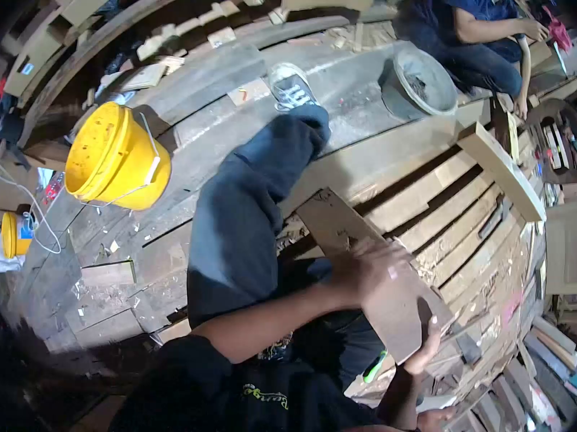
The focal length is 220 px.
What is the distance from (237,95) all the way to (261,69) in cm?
12.7

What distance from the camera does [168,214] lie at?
0.681 m

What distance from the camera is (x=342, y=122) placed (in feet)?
2.418

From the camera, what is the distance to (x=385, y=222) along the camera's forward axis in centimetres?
60.9

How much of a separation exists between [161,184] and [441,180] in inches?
35.26

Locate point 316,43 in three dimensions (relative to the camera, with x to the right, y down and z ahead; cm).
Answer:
(11.6, -72.7, 72.1)

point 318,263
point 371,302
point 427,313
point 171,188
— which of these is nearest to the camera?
point 427,313

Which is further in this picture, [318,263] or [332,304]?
[318,263]

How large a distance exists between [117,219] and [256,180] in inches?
28.15

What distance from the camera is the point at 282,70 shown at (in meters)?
0.466

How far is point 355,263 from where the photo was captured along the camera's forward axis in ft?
1.154

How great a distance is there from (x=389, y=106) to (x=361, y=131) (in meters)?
0.169

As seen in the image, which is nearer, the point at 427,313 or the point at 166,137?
the point at 427,313

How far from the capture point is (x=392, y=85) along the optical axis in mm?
633

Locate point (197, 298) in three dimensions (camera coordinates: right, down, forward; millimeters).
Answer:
(-160, 145, 348)

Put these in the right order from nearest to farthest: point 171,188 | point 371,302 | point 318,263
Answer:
point 371,302, point 318,263, point 171,188

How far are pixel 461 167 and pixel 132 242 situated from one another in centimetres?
126.8

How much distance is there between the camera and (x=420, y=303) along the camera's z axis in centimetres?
29.1

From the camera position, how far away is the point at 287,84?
19.67 inches

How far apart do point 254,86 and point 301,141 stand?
0.351m

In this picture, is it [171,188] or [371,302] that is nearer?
[371,302]

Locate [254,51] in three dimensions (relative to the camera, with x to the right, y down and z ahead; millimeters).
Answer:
(-115, -549, 584)

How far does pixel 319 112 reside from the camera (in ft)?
1.783
